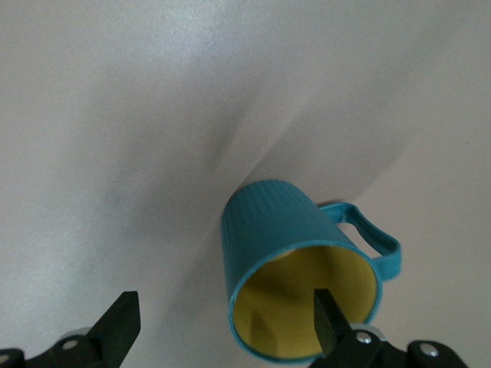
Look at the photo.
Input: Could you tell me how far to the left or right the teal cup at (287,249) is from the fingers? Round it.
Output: Right: 3 centimetres
